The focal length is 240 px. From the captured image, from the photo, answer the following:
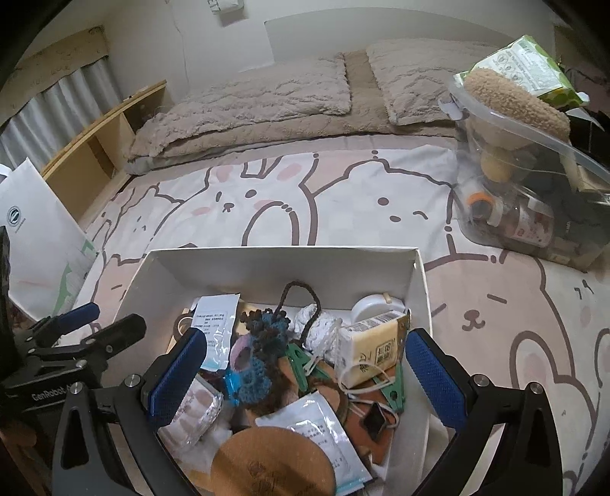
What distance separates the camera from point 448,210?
336mm

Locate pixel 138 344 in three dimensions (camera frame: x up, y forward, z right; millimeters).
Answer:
(-103, 225, -212)

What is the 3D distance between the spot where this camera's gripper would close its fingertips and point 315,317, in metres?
0.111

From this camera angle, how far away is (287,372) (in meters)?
0.203

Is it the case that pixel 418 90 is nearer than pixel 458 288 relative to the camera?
No

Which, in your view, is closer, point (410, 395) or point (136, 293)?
point (410, 395)

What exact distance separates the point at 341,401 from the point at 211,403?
0.113 metres

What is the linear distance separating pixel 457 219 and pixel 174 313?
1.510 ft

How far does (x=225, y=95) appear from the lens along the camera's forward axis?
0.571 metres

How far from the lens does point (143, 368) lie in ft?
0.747

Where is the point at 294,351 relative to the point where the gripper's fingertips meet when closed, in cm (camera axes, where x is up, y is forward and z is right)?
(-4.7, 7.9, -1.3)

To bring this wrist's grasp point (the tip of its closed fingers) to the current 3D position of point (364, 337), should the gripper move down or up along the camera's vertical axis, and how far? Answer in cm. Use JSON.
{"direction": "down", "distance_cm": 2.3}

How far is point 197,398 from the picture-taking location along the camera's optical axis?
0.171 meters

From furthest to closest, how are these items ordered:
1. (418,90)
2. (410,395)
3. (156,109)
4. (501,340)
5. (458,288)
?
(156,109) → (418,90) → (458,288) → (501,340) → (410,395)

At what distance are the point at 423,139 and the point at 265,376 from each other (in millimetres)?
611

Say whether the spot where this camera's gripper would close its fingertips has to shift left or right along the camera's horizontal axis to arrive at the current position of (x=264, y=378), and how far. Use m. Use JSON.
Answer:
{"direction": "left", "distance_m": 0.036}

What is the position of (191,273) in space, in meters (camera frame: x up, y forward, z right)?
(-0.015, 0.276, -0.148)

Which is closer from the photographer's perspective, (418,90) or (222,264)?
(222,264)

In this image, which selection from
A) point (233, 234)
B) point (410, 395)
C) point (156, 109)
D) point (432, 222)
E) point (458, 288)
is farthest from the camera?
point (156, 109)

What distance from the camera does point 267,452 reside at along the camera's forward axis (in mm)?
135

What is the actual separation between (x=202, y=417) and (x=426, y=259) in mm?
321

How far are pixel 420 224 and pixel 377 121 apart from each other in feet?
1.175

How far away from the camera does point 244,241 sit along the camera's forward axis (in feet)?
1.261

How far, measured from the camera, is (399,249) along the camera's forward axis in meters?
0.180

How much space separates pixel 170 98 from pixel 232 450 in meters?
1.355

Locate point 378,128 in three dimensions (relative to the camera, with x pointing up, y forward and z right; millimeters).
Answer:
(348, 520, 185)

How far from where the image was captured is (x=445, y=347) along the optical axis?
223mm
